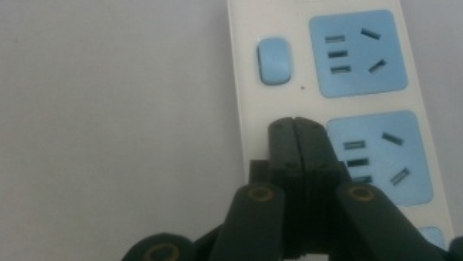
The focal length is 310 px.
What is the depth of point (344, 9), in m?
0.13
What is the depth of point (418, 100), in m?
0.12
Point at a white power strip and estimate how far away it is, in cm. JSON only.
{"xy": [321, 0], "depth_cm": 12.7}
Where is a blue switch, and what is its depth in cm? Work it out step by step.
Position in the image: (272, 60)
Edge pixels: (274, 37), (274, 84)
Span in the image = 84 - 37 = 47 px
Real span ~ 1.9 cm
Distance from the camera = focal length * real span / span in the image = 310 * 1.9 / 47 = 12.5 cm
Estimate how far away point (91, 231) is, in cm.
13.5
